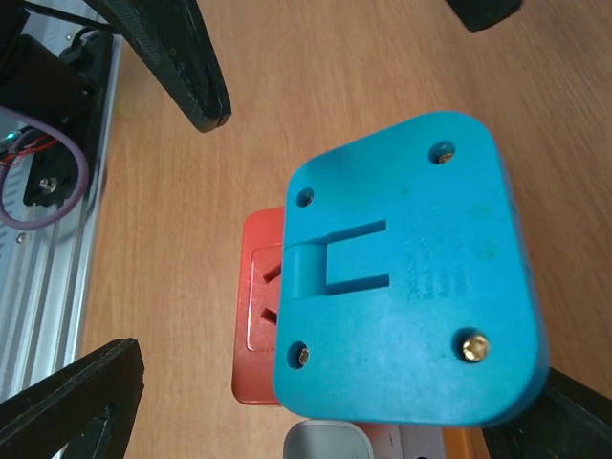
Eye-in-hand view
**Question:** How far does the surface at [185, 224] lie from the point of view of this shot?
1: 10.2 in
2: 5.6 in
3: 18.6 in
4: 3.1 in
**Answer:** 1

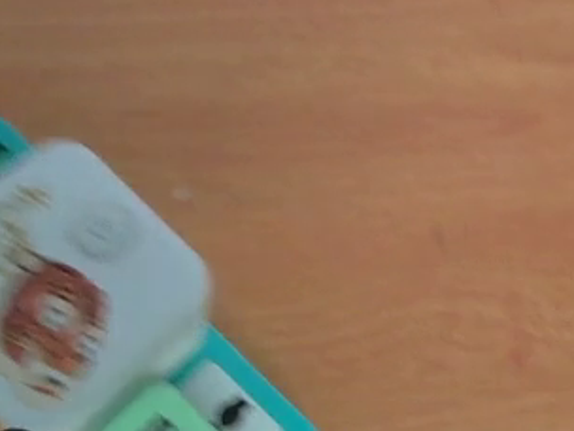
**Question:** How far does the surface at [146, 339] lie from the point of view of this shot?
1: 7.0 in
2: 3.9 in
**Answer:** 1

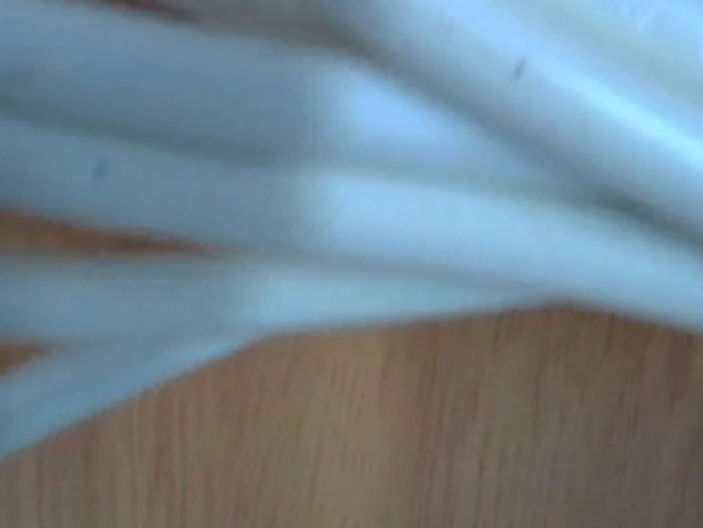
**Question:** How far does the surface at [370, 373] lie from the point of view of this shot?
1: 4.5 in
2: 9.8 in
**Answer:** 1

